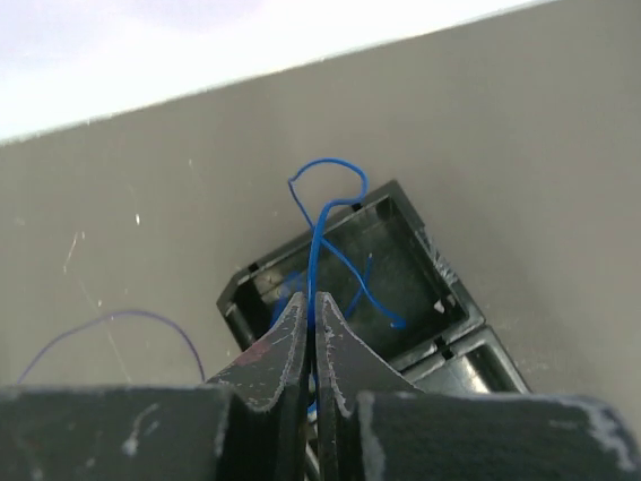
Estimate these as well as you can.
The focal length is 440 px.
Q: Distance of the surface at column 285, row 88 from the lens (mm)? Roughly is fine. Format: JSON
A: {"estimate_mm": 437}
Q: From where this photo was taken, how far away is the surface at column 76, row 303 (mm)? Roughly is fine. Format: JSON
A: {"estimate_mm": 439}
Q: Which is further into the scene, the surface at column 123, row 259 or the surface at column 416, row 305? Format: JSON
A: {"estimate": "surface at column 123, row 259"}
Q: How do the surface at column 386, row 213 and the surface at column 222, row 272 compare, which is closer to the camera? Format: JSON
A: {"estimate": "surface at column 386, row 213"}
